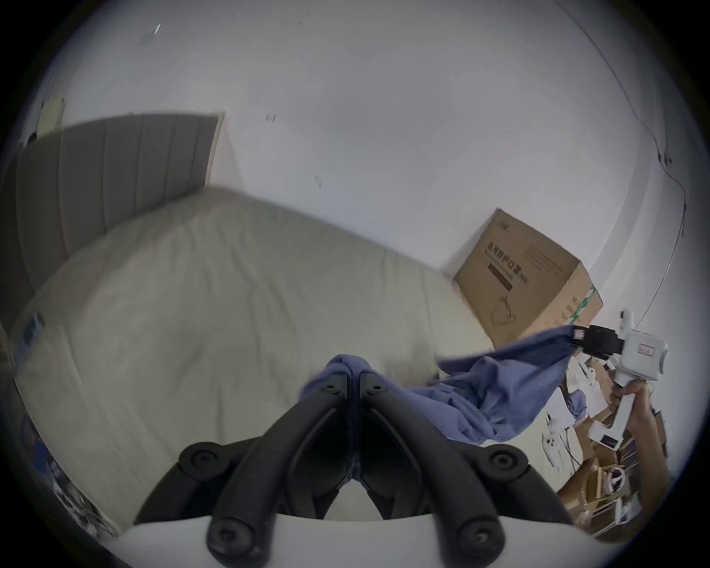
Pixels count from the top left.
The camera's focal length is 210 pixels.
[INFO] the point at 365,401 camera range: 82 millimeters
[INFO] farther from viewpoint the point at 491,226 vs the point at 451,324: the point at 491,226
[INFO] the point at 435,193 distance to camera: 945 millimeters
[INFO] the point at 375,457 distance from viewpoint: 74 millimeters
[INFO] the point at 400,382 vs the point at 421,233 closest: the point at 400,382
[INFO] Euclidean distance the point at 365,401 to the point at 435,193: 1076 millimeters
